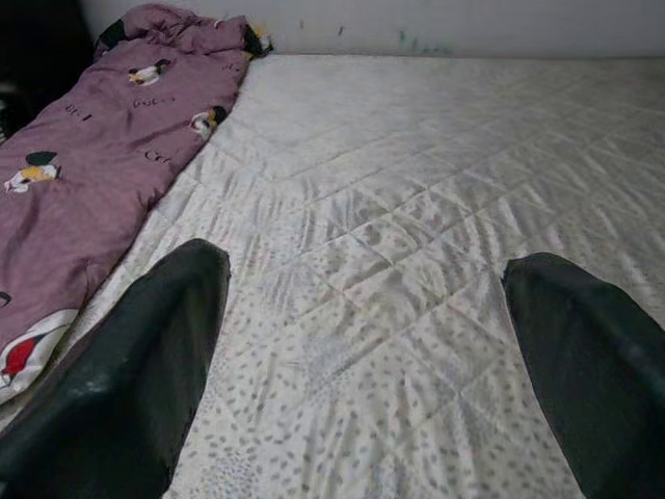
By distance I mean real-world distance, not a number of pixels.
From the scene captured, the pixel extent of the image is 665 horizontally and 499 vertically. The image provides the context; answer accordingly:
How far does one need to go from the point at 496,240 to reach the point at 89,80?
41.43 inches

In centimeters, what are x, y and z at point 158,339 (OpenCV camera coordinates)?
(-2.6, 1.4, 6.5)

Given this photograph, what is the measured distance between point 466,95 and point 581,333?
111.3cm

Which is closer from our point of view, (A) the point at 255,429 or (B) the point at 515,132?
(A) the point at 255,429

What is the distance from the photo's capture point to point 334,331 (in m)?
0.523

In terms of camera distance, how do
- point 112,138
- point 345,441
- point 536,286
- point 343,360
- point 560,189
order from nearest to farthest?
point 536,286 → point 345,441 → point 343,360 → point 560,189 → point 112,138

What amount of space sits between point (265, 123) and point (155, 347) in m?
0.950

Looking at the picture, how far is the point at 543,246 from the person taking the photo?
633mm

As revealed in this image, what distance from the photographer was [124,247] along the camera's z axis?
63.4 centimetres

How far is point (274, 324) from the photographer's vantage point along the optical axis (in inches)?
20.94

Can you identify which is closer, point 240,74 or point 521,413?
point 521,413

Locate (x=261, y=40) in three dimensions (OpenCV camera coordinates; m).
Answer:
(-0.215, -0.625, 1.289)

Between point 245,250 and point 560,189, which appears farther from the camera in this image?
point 560,189

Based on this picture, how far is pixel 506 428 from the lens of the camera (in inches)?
16.80

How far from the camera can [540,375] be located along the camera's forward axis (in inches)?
3.45

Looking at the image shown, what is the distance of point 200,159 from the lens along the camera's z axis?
0.843 meters

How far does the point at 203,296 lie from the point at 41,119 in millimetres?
1110

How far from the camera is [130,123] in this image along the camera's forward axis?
0.904 meters

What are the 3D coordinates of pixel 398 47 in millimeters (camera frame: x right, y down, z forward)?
(205, -608, 1299)

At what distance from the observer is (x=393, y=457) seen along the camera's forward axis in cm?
40.8

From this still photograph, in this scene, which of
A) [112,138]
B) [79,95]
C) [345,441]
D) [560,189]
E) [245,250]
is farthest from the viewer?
[79,95]

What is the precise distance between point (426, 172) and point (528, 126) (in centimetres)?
32.1

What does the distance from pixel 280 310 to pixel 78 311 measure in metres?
0.258
